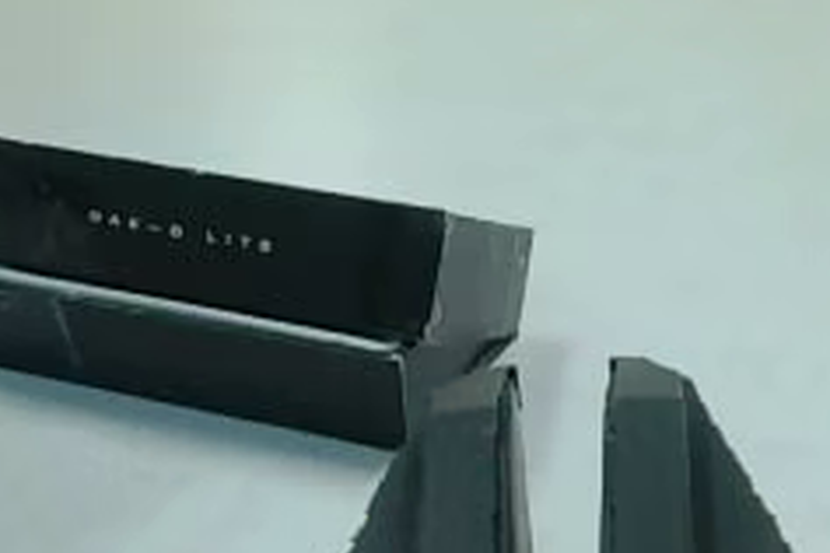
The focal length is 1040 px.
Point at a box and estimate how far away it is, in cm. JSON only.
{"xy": [162, 358], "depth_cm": 22.0}
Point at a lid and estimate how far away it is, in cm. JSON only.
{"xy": [201, 236], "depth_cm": 21.6}
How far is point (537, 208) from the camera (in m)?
0.32
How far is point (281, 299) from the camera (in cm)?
21.3
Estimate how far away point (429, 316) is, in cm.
20.6
